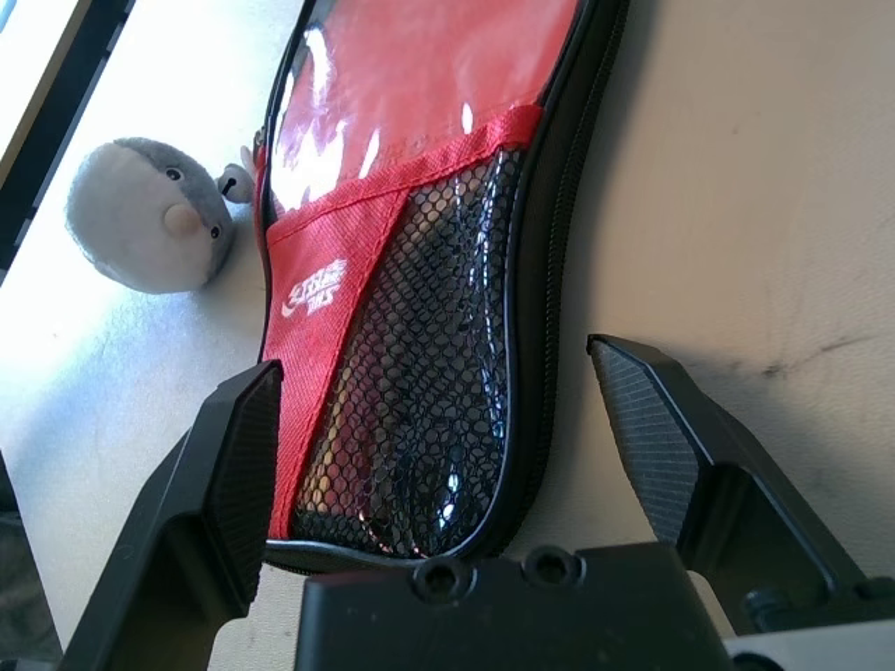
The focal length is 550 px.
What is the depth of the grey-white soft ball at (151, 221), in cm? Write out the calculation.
Physical span: about 7.0 cm
Edge pixels: (132, 288), (173, 147)
Span in pixels = sqrt((173 - 132)^2 + (288 - 147)^2) = 147 px
Depth = focal length * physical span / span in pixels = 550 * 7.0 / 147 = 26.2 cm
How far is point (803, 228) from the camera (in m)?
0.12
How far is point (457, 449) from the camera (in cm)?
14.0
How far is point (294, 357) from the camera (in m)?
0.18
